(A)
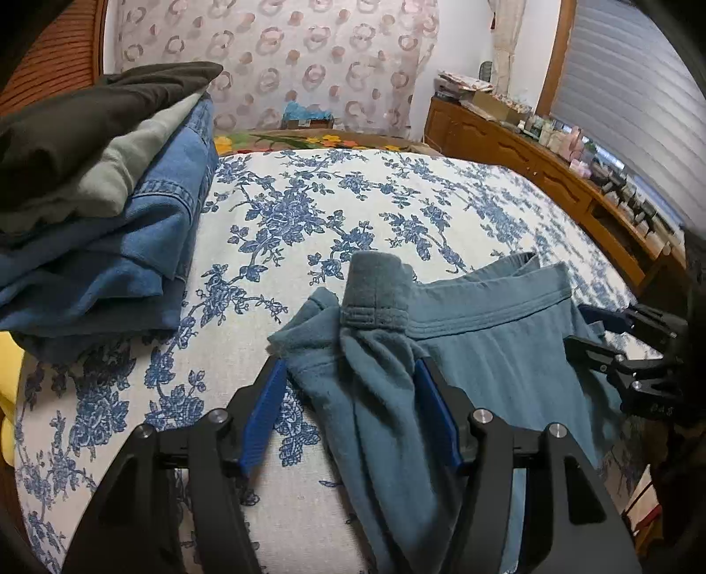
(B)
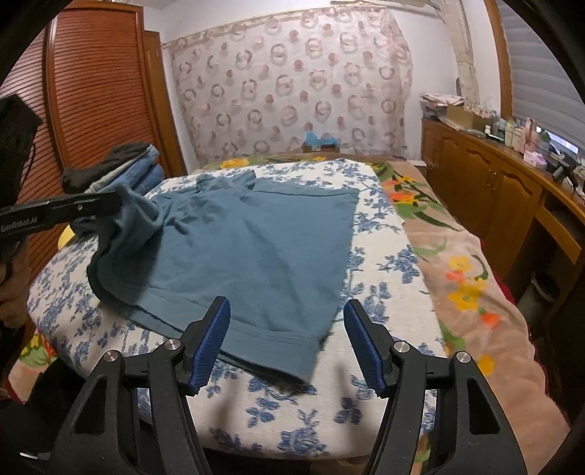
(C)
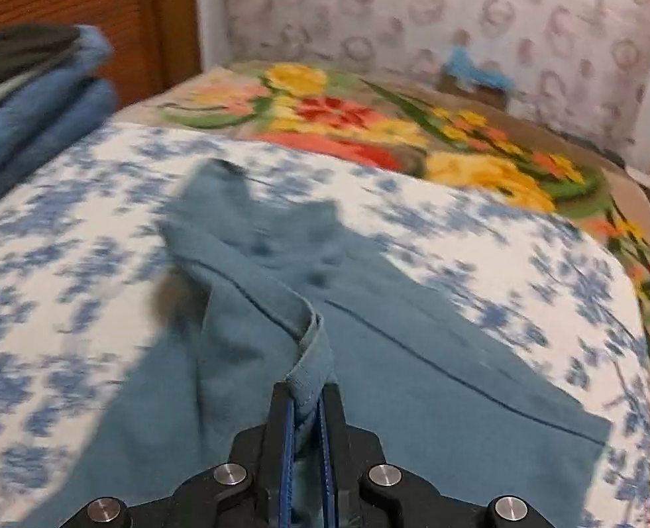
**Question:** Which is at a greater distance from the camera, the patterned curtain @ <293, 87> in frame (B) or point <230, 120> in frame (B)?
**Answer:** point <230, 120> in frame (B)

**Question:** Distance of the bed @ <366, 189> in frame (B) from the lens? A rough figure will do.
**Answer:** 0.33 m

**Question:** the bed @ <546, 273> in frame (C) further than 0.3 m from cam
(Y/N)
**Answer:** N

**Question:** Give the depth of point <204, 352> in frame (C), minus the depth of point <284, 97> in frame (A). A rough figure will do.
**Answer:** -1.33 m

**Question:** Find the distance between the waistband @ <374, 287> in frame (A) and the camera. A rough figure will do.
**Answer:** 0.10 m

